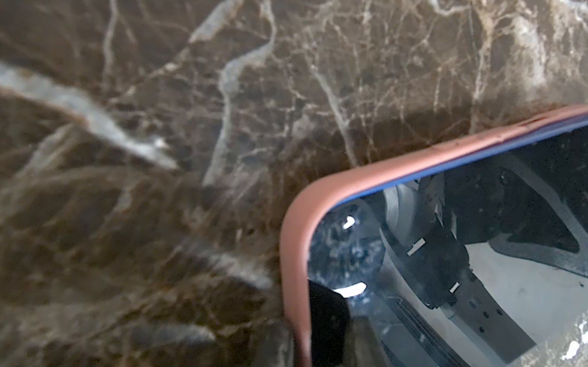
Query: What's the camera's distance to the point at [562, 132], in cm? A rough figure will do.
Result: 13 cm
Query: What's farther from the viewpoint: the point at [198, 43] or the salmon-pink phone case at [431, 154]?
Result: the salmon-pink phone case at [431, 154]
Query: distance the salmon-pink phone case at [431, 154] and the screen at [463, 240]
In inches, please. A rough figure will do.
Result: 1 in
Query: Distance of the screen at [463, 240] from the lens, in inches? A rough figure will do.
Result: 4 in
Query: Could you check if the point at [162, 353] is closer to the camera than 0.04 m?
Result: no
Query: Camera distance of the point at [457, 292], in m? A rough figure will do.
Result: 0.12 m
